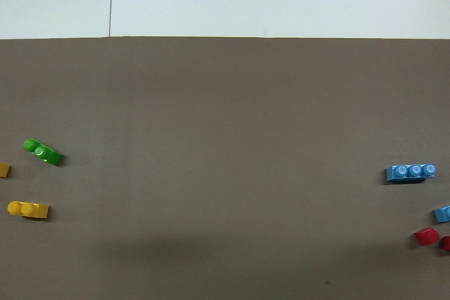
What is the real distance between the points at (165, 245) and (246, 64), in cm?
47.7
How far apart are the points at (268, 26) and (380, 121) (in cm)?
36.5
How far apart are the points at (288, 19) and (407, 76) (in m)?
0.326
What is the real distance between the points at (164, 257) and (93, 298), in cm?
17.9
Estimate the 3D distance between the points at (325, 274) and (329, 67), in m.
0.500
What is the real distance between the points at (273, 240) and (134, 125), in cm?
43.5
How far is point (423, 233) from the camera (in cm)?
84.0
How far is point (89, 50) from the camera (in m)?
0.894
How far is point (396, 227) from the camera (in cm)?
84.8
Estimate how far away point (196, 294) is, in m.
0.834
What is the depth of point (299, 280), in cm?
83.9
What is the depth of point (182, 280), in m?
0.837
